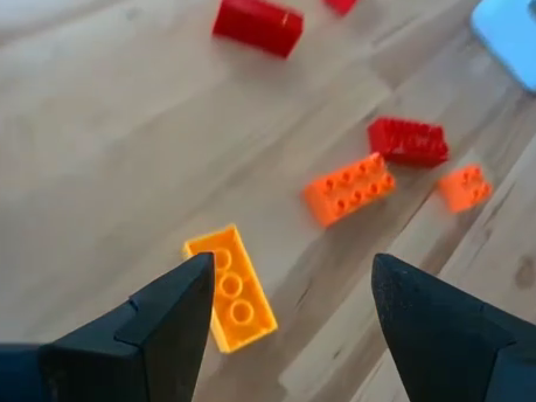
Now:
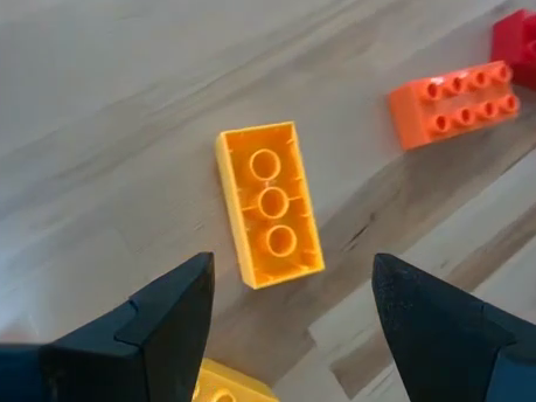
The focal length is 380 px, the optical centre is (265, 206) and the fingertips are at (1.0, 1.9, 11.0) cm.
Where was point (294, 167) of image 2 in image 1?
[242, 257]
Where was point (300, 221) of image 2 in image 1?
[254, 295]
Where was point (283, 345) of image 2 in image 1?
[261, 397]
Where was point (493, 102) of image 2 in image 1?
[376, 182]
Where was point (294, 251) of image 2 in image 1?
[253, 318]
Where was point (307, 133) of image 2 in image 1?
[247, 230]
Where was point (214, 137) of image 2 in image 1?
[180, 246]
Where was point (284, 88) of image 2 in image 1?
[225, 201]
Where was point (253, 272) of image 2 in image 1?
[226, 340]
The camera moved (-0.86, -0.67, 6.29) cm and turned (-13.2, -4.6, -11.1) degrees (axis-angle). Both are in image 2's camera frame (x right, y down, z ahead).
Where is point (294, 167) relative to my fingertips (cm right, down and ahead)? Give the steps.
Same point in image 1: (242, 257)
Lens distortion: small
Corrected for the turn = (242, 257) rotated by (13.2, 4.6, 11.1) degrees = (272, 167)
Shift in x = 272 - 294 = -22 px
Pixels from centre = 272 - 265 = 7 px
Depth = (focal length · move right - pixels from centre · move ahead) / shift = (380 · (-0.86) - 7 · 6.29) / (-22) = (-326.8 - 44.03) / (-22) = -370.83 / (-22) = 16.9 cm
Right of the camera = (x - centre x) · depth / focal length = (294 - 265) · 16.9 / 380 = 1.3 cm
Down from the camera = (y - centre y) · depth / focal length = (167 - 206) · 16.9 / 380 = -1.7 cm
From the fingertips = (right, down, depth) - fingertips = (1.3, -1.7, 16.9) - (1.0, 1.9, 11.0) = (0.3, -3.6, 5.9) cm
Would the fingertips close on that exact spot? no
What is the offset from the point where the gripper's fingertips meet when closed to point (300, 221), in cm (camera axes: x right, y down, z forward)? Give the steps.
Same point in image 1: (254, 295)
Lens distortion: small
Corrected for the turn = (254, 295) rotated by (13.2, 4.6, 11.1) degrees = (276, 206)
Shift in x = 276 - 300 = -24 px
Pixels from centre = 276 - 265 = 11 px
Depth = (focal length · move right - pixels from centre · move ahead) / shift = (380 · (-0.86) - 11 · 6.29) / (-24) = (-326.8 - 69.19) / (-24) = -395.99 / (-24) = 16.5 cm
Right of the camera = (x - centre x) · depth / focal length = (300 - 265) · 16.5 / 380 = 1.5 cm
Down from the camera = (y - centre y) · depth / focal length = (221 - 206) · 16.5 / 380 = 0.7 cm
From the fingertips = (right, down, depth) - fingertips = (1.5, 0.7, 16.5) - (1.0, 1.9, 11.0) = (0.5, -1.2, 5.5) cm
Would the fingertips close on that exact spot? no
